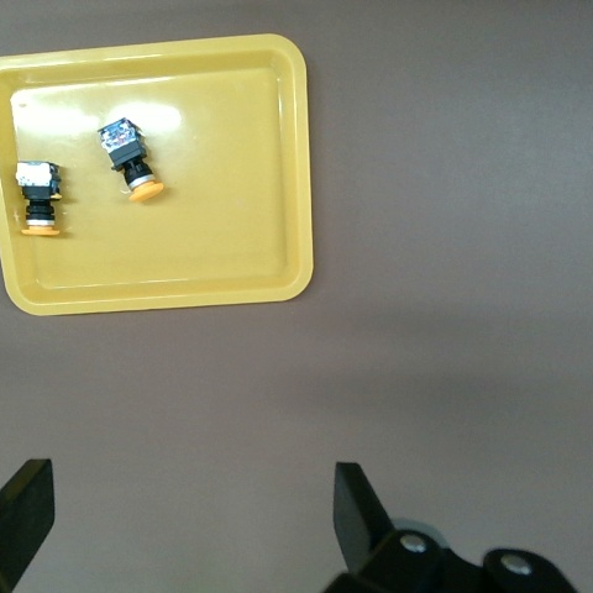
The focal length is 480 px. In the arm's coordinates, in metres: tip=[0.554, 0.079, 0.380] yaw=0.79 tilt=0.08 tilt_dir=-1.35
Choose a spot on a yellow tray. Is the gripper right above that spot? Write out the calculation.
Yellow tray: pixel (218, 105)
Going straight down, the gripper lands at: (231, 293)
Gap right in the picture ≈ -0.013 m
Gap up in the picture ≈ 0.197 m
Picture right, in the arm's axes = (cos(yaw), sin(yaw)) = (cos(0.79), sin(0.79)) = (0.704, 0.710)
Picture up, in the arm's axes = (-sin(yaw), cos(yaw)) = (-0.710, 0.704)
Move = gap right × picture right + gap up × picture up = -0.013 × (0.704, 0.710) + 0.197 × (-0.710, 0.704) = (-0.149, 0.129) m
New position = tip + move = (0.554, 0.079) + (-0.149, 0.129) = (0.405, 0.208) m
Length of the move = √((-0.149)² + 0.129²) = 0.197 m
Lined up (within 0.02 m)? 0.197 ≥ 0.02, so no
